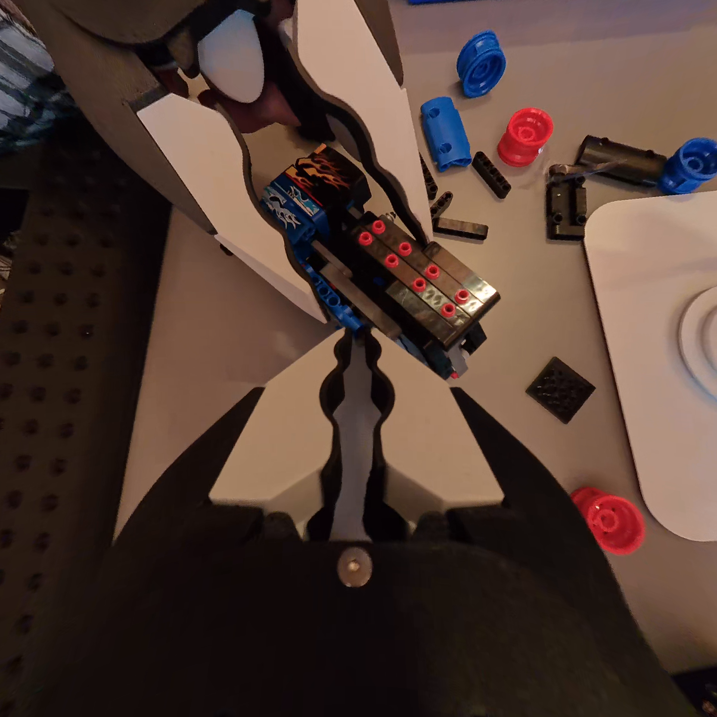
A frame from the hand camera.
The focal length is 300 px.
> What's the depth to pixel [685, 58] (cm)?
Pixel [685, 58] lies at roughly 23.9 cm from the camera.
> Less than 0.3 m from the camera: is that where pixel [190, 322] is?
yes
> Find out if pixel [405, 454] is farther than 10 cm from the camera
no
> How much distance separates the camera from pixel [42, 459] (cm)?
Along the camera's viewing axis, pixel [42, 459] is 18.7 cm out.
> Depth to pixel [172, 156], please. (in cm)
The depth of pixel [172, 156] is 10.4 cm.
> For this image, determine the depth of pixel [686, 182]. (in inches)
Pixel [686, 182] sits 8.2 in from the camera.
